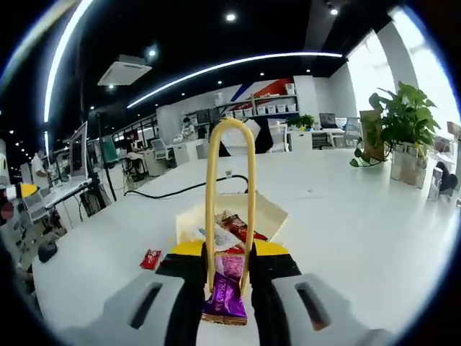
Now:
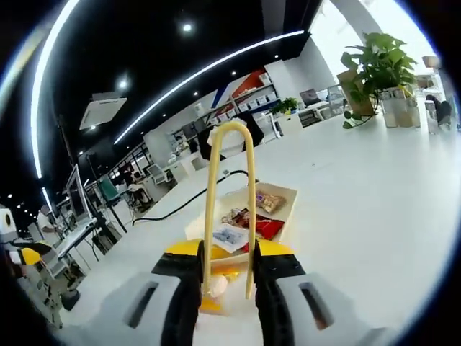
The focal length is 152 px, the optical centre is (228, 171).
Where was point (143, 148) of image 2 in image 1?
[153, 120]
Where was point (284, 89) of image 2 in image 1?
[305, 105]
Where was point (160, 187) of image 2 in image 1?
[159, 163]
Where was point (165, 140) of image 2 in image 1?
[176, 118]
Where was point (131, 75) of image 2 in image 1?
[160, 47]
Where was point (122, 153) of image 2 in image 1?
[131, 119]
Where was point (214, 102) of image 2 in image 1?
[234, 96]
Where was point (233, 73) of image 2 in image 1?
[261, 74]
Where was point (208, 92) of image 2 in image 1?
[231, 85]
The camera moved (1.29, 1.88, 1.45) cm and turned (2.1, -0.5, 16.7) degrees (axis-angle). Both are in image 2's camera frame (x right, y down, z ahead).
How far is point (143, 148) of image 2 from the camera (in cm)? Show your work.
Match in image 1: (153, 120)
Lens distortion: too large to triangulate
Estimated depth ≈ 498.9 cm
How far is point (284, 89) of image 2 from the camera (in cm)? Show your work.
Match in image 1: (305, 105)
Lens distortion: too large to triangulate
Estimated depth ≈ 390.9 cm
